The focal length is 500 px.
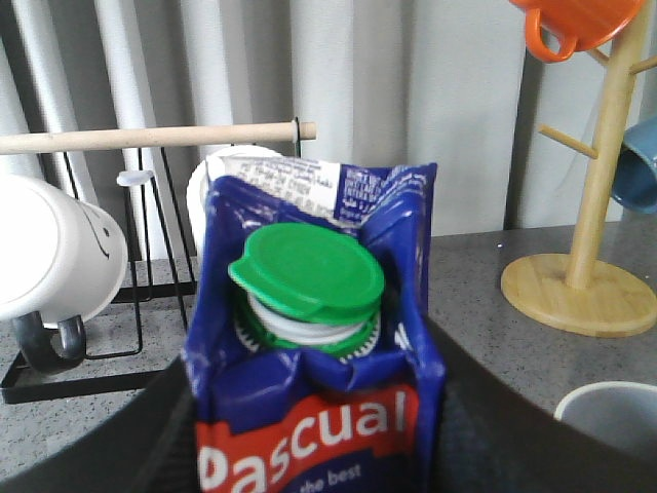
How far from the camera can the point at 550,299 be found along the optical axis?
45.6 centimetres

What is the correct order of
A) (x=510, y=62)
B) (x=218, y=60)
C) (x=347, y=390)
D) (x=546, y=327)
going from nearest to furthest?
(x=347, y=390), (x=546, y=327), (x=218, y=60), (x=510, y=62)

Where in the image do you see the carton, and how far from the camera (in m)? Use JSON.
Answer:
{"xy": [308, 340], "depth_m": 0.097}

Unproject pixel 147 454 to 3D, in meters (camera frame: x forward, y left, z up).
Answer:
(0.064, 0.023, -0.029)

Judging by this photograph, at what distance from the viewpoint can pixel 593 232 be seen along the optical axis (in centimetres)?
44.2

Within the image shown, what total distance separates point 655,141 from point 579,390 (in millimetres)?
267

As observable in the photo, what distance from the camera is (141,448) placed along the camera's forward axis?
65 millimetres

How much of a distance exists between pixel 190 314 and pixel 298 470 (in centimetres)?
37.3

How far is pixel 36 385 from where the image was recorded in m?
0.36

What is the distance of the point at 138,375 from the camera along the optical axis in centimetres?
36.8

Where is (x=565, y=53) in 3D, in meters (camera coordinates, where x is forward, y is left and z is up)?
(0.362, -0.167, 0.122)

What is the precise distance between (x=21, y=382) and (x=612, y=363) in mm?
440

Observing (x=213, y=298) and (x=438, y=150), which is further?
(x=438, y=150)

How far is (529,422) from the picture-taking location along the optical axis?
0.07 meters

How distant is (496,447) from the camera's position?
0.06 meters

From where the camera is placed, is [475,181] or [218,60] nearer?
[218,60]

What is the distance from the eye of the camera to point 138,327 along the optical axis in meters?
0.42

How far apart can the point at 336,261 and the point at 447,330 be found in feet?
1.17
